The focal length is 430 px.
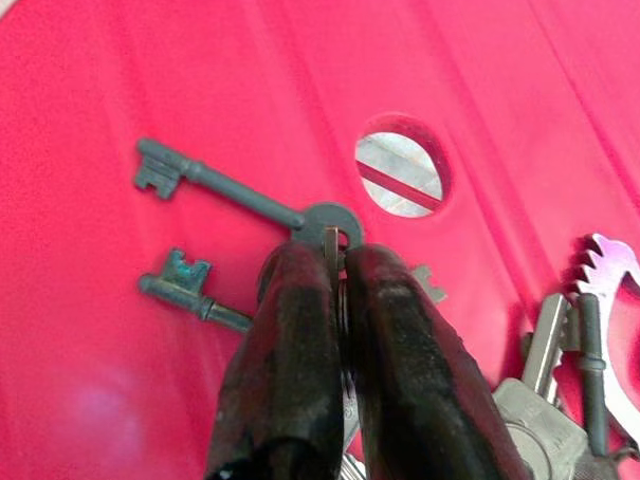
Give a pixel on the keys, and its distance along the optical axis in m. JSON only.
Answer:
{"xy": [221, 189], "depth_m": 0.114}

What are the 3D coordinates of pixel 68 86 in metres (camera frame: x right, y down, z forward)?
(-0.070, -0.043, 0.119)

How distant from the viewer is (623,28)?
6.54 inches

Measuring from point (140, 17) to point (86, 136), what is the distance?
41mm

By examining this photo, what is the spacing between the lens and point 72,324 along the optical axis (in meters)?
0.106

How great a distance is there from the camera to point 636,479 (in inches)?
4.56

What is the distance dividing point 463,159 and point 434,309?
8.7cm

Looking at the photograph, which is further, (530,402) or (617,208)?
(617,208)

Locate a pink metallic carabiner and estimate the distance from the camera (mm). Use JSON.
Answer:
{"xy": [618, 294], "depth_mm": 135}

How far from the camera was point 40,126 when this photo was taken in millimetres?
115

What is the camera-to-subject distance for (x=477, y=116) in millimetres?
146

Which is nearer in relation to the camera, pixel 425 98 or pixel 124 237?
pixel 124 237

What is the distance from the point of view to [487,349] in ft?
0.412

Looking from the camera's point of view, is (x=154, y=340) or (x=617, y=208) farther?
(x=617, y=208)

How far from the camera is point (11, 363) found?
4.02 inches

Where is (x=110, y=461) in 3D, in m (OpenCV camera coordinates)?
(-0.049, 0.052, 0.100)

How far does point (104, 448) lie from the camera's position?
10.1cm

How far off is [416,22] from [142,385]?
143 mm

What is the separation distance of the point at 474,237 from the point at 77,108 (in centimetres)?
12.2
